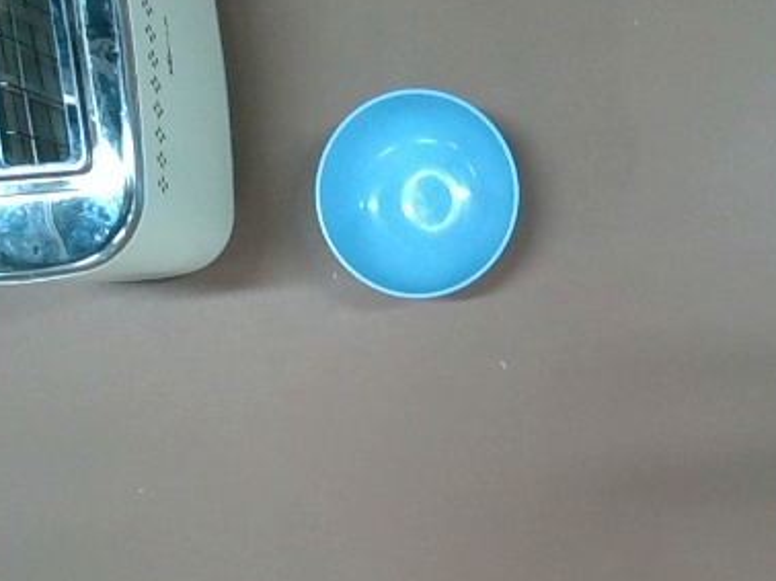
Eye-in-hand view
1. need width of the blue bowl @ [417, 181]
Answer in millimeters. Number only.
136
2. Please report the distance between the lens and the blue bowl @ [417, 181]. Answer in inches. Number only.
22
